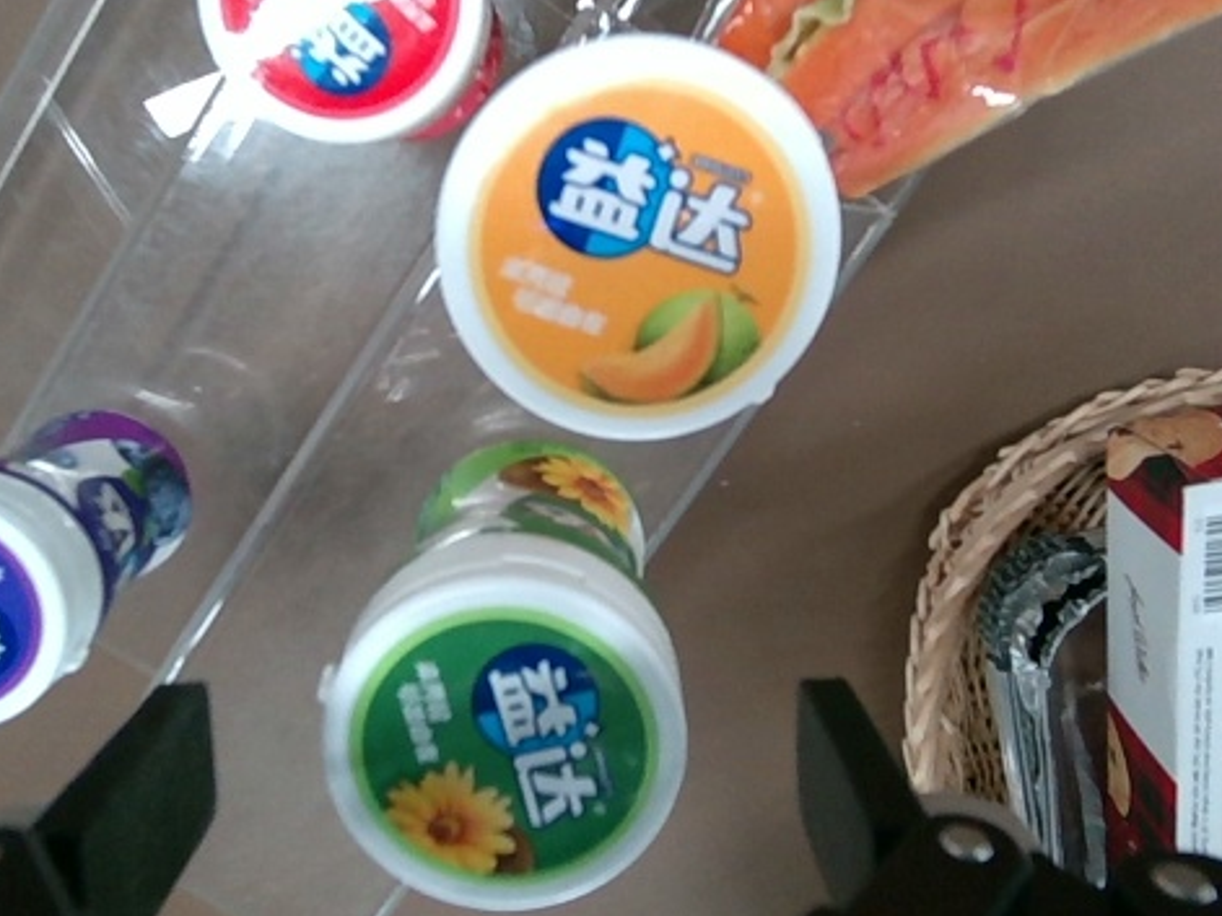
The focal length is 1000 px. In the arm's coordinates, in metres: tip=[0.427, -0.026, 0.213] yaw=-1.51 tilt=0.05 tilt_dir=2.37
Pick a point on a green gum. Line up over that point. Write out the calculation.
Green gum: at (509, 746)
Spot straight below the gripper: (514, 690)
Gap right in the picture ≈ 0.000 m
Gap up in the picture ≈ -0.004 m
Picture right, in the arm's axes = (cos(yaw), sin(yaw)) = (cos(-1.51), sin(-1.51)) = (0.061, -0.998)
Picture up, in the arm's axes = (-sin(yaw), cos(yaw)) = (0.998, 0.061)
Move = gap right * picture right + gap up * picture up = 0.000 * (0.061, -0.998) + (-0.004) * (0.998, 0.061) = (-0.004, 0.000) m
Goal = tip + move = (0.427, -0.026) + (-0.004, 0.000) = (0.423, -0.026) m
Distance to move = sqrt((-0.004)^2 + 0.000^2) = 0.004 m
Lined up before the move (within 0.02 m)? 0.004 < 0.02, so yes
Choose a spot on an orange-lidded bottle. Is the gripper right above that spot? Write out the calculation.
Orange-lidded bottle: at (636, 219)
Spot straight below the gripper: (514, 690)
Gap right in the picture ≈ 0.019 m
Gap up in the picture ≈ 0.072 m
Picture right, in the arm's axes = (cos(yaw), sin(yaw)) = (cos(-1.51), sin(-1.51)) = (0.061, -0.998)
Picture up, in the arm's axes = (-sin(yaw), cos(yaw)) = (0.998, 0.061)
Move = gap right * picture right + gap up * picture up = 0.019 * (0.061, -0.998) + 0.072 * (0.998, 0.061) = (0.073, -0.015) m
Goal = tip + move = (0.427, -0.026) + (0.073, -0.015) = (0.500, -0.041) m
Distance to move = sqrt(0.073^2 + (-0.015)^2) = 0.075 m
Lined up (within 0.02 m)? 0.075 >= 0.02, so no
